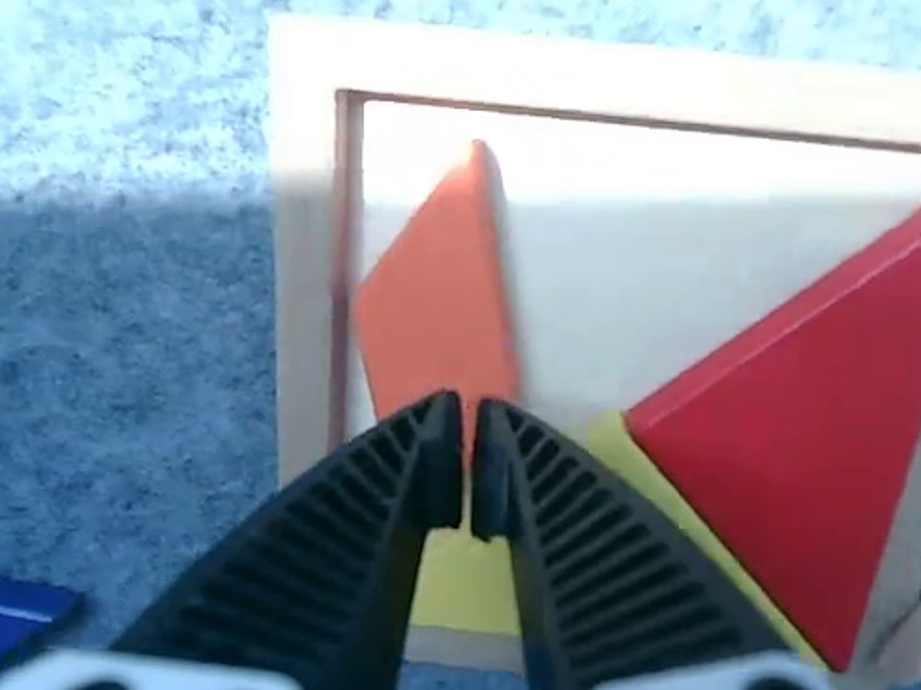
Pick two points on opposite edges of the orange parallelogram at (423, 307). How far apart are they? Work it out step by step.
True span ≈ 2.7 cm
Edge pixels: (354, 315), (505, 298)
Span in the image = √((505 − 354)² + (315 − 298)²) = 152 px
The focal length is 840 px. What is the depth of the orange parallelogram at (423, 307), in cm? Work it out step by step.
Distance from the camera = focal length × true span ÷ span in the image = 840 × 2.7 ÷ 152 = 14.9 cm
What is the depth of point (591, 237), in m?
0.143
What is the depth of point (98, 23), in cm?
13.8
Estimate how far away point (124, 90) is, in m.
0.141
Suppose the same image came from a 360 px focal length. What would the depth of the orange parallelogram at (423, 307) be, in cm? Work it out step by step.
Distance from the camera = focal length × true span ÷ span in the image = 360 × 2.7 ÷ 152 = 6.4 cm
